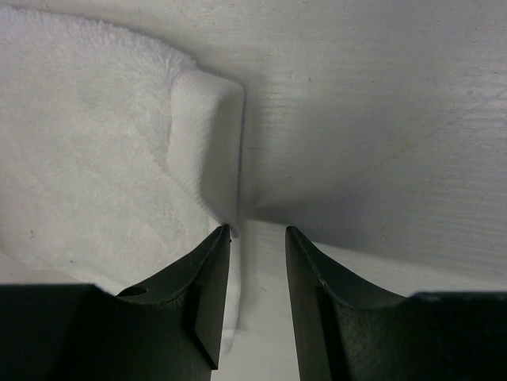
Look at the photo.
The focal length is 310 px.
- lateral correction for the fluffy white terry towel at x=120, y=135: left by 6.7 centimeters
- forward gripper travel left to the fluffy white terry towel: 3.9 centimeters
